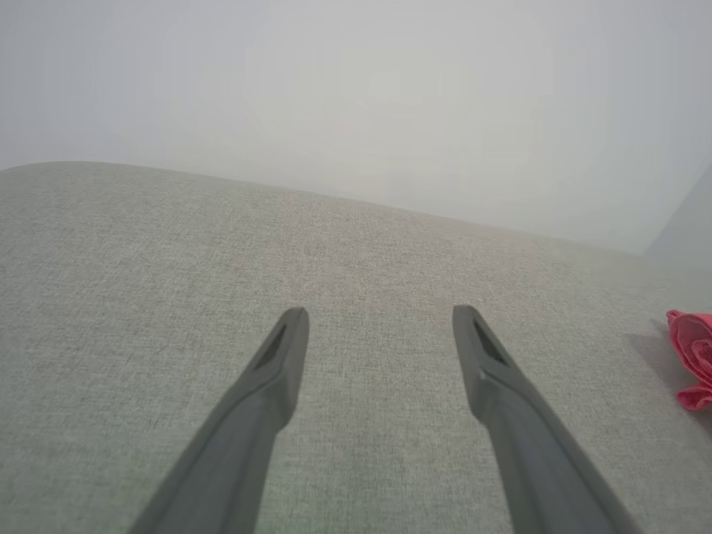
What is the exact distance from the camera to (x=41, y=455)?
154 mm

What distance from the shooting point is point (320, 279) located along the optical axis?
26.6cm

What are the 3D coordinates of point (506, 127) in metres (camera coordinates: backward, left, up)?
(-0.553, -0.239, 0.222)

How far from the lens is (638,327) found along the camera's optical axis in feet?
0.93

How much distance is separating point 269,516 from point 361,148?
0.51 metres

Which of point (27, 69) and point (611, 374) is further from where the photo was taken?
point (27, 69)

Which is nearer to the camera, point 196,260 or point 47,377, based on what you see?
point 47,377

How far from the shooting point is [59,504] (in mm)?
142

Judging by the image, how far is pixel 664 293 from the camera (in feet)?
1.13

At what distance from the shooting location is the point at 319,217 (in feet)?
1.16

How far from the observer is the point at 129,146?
56.5 centimetres

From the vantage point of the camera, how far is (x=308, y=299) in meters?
0.25

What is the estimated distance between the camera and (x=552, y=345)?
0.25 metres

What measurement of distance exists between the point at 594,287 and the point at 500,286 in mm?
107

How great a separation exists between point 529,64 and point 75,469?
62.9 centimetres

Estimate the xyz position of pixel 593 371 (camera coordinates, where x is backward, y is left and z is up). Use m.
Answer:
(-0.233, -0.159, -0.070)

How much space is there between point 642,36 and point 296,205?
21.84 inches

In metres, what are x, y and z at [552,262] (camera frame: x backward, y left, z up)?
(-0.353, -0.198, 0.004)

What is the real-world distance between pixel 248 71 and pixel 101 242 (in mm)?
349

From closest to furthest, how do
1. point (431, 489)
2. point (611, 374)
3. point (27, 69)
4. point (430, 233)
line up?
point (431, 489), point (611, 374), point (430, 233), point (27, 69)

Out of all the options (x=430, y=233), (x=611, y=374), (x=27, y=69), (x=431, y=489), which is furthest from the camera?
(x=27, y=69)

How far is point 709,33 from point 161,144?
2.747 feet

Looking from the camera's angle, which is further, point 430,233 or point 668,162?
point 668,162
